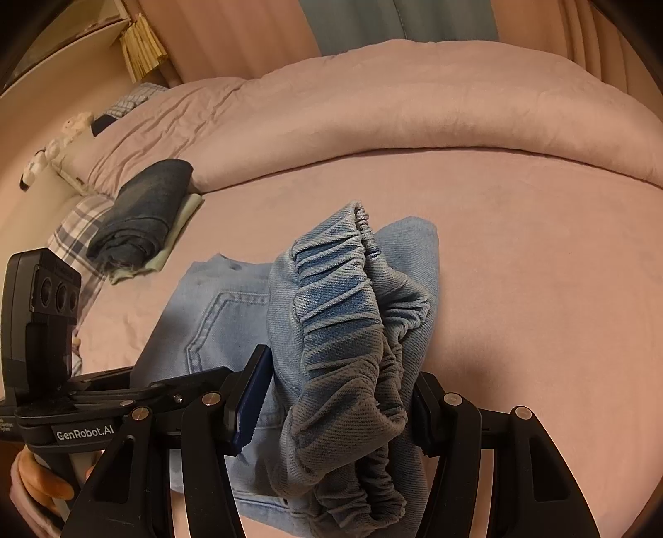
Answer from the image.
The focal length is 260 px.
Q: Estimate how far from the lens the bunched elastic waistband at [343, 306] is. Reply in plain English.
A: The camera's distance to the bunched elastic waistband at [343, 306] comes out to 9.4 cm.
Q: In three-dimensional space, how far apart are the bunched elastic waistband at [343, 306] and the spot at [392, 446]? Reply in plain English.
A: The distance of the bunched elastic waistband at [343, 306] from the spot at [392, 446] is about 6.3 cm.
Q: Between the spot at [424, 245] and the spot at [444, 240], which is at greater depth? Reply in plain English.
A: Between the spot at [424, 245] and the spot at [444, 240], the more distant from the lens is the spot at [444, 240].
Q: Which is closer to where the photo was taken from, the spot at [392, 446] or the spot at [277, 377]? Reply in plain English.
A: In the comparison between the spot at [392, 446] and the spot at [277, 377], the closer to the camera is the spot at [392, 446].
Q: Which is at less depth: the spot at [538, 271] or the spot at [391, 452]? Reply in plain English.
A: Between the spot at [538, 271] and the spot at [391, 452], the one more in the foreground is the spot at [391, 452].
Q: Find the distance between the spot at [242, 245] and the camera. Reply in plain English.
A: The camera sees the spot at [242, 245] at a depth of 28.7 cm.
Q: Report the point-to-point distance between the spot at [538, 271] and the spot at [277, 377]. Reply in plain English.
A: From the spot at [538, 271] to the spot at [277, 377] it is 20.0 cm.
